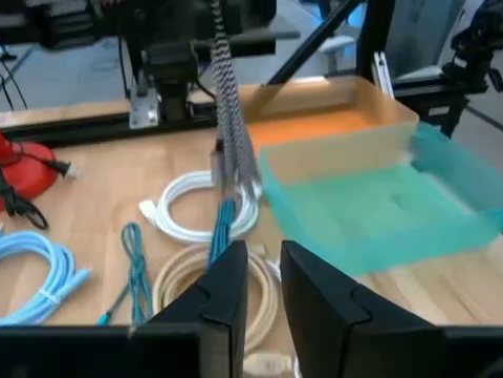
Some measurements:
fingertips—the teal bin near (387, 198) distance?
40.1 centimeters

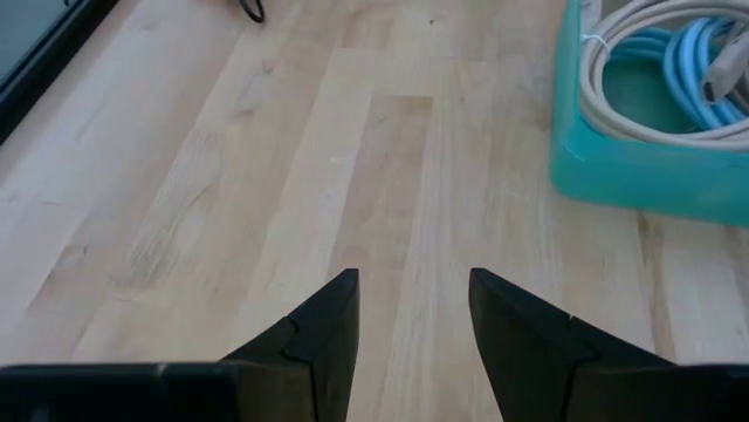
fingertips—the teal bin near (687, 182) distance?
19.6 centimeters

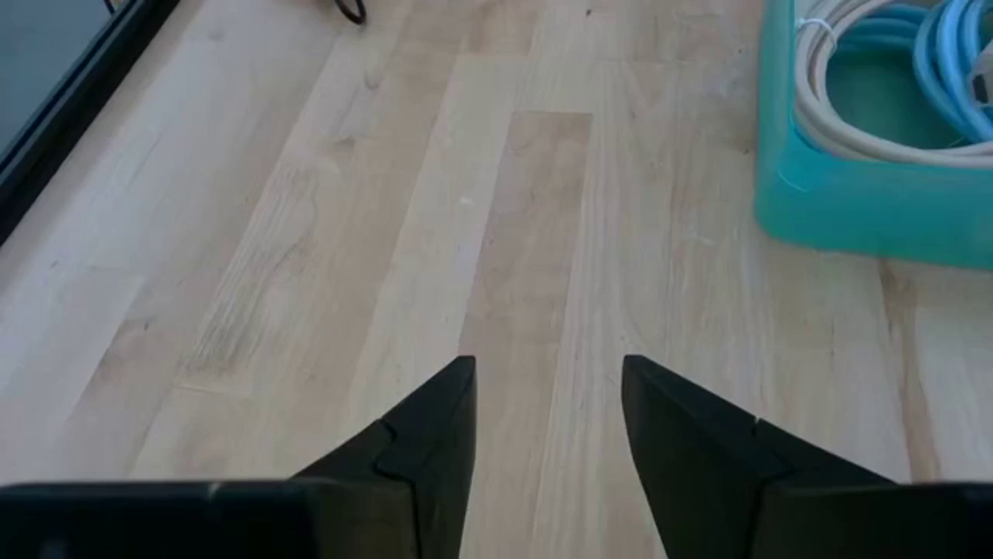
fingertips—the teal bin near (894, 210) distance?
18.7 centimeters

